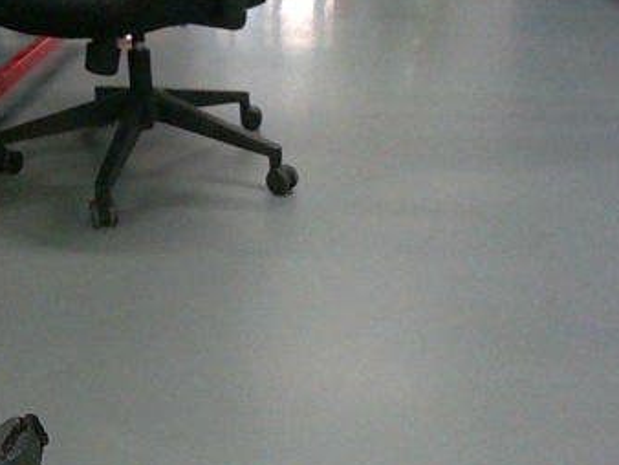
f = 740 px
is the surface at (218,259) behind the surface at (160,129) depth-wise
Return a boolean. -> false
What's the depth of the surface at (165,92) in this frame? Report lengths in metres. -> 1.58 m
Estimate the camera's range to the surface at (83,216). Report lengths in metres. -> 1.42 m
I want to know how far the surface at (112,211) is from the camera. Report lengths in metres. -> 1.37 m
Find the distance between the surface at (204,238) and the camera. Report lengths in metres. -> 1.35 m
